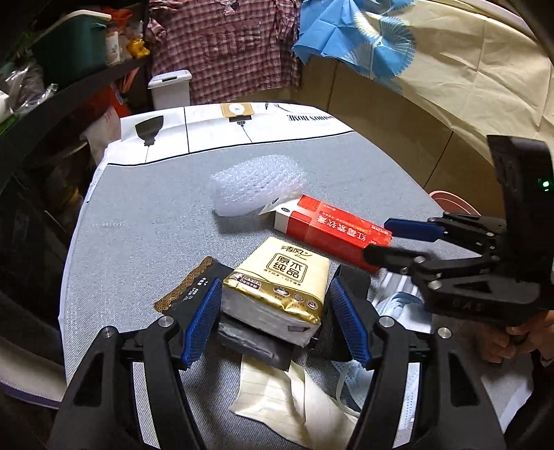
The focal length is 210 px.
Could you estimate how far pixel (356, 251) is from the camera in m?
0.168 m
Could you estimate how far pixel (131, 255) is from the camera in m?
0.157 m
Could you estimate how far pixel (259, 162) is from the camera in m?
0.189 m
Could you estimate how far pixel (174, 285) is from the camera in m?
0.149 m
Could you estimate how far pixel (356, 88) is from the camera in m?
0.681 m
